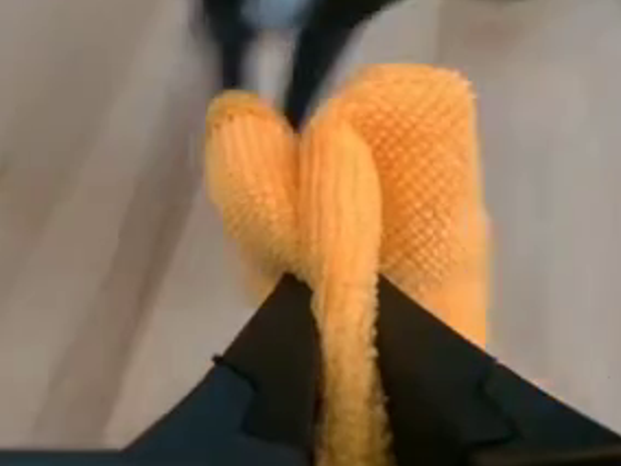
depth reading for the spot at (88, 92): 282 millimeters.
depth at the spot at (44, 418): 216 millimeters.
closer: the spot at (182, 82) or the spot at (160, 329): The spot at (160, 329).
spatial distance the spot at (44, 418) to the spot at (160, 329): 47 millimeters.
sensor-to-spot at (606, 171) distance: 376 millimeters.
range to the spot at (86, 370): 228 millimeters.
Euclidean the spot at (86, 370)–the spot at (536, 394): 185 millimeters.
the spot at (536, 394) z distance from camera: 71 millimeters.
